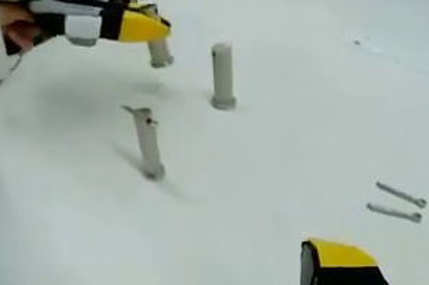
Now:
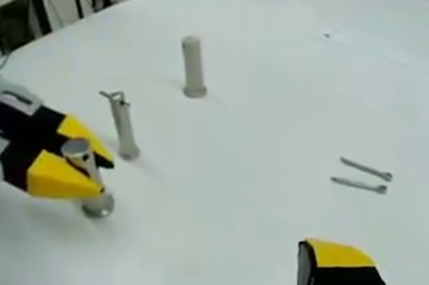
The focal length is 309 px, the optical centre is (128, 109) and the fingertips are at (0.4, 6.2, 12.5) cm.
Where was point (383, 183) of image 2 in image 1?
[417, 210]
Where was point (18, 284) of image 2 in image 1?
out of view
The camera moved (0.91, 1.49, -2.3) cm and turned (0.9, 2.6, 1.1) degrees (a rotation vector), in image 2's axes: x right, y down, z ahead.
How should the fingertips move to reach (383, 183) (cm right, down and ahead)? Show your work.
Same point in image 1: (417, 210)
Lens distortion: too large to triangulate
Depth ≈ 18.3 cm
Right of the camera ≈ 20.8 cm
Down from the camera ≈ 6.0 cm
From the fingertips = (right, down, depth) - fingertips = (20.8, 6.0, 18.3) - (0.4, 6.2, 12.5) = (20.4, -0.2, 5.8) cm
Would closing now pinch that exact spot? no
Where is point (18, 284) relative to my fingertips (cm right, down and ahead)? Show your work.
Same point in image 1: out of view, so can't triangulate
Depth ≈ 18.2 cm
Right of the camera ≈ -7.8 cm
Down from the camera ≈ 12.3 cm
From the fingertips = (right, down, depth) - fingertips = (-7.8, 12.3, 18.2) - (0.4, 6.2, 12.5) = (-8.2, 6.1, 5.7) cm
Would closing now pinch that exact spot? no
